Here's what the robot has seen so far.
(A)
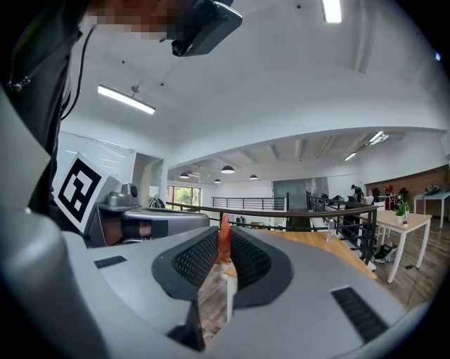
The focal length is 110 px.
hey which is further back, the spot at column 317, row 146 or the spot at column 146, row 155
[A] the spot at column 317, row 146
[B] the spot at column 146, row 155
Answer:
A
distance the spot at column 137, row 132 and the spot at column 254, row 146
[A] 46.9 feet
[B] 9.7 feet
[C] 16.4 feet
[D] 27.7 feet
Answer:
B
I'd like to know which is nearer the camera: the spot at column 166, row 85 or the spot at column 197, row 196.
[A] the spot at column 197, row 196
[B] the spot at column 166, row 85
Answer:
B
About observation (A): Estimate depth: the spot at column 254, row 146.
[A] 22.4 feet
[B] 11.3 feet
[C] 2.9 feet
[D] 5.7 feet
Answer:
D
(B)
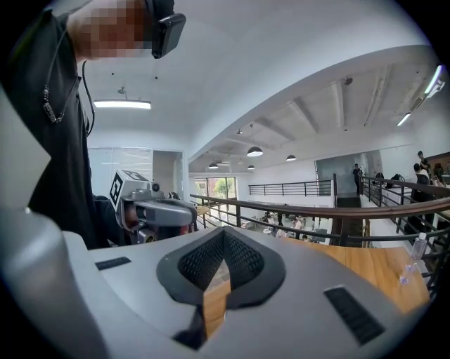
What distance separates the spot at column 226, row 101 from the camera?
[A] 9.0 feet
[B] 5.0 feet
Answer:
B
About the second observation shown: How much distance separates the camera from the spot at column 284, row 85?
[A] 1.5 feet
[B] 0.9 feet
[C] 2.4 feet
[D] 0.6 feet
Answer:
C
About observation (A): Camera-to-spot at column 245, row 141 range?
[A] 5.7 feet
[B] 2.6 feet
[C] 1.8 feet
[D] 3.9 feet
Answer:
A
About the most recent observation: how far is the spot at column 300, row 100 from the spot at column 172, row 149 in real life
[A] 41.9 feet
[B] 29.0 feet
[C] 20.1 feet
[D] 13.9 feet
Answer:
D
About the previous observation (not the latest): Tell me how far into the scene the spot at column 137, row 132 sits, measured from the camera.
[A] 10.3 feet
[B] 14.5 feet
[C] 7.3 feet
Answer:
C
